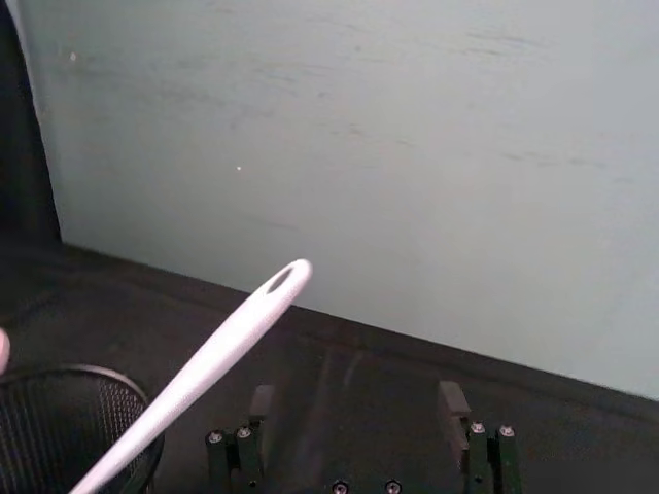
The direct distance between the surface at column 326, row 90 and the surface at column 333, row 235 works out to 23.7 centimetres.
For the surface at column 107, row 119 versus the surface at column 599, row 427, closer to the camera is the surface at column 599, row 427.
The estimated depth of the surface at column 347, row 141 from the camera is 63.9 centimetres.
The distance between the lens and the surface at column 333, row 235 is 70.8 centimetres.
Of the surface at column 141, row 312 and the surface at column 30, row 174, the lower depth value goes to the surface at column 141, row 312.
The distance between the camera and the surface at column 326, row 90 comes out to 61.6 centimetres.
The real-world distance between the surface at column 107, row 119 and the surface at column 347, row 141 is approximately 44.9 centimetres.
From the surface at column 599, row 427 to the surface at column 30, row 174 it is 94.7 centimetres.
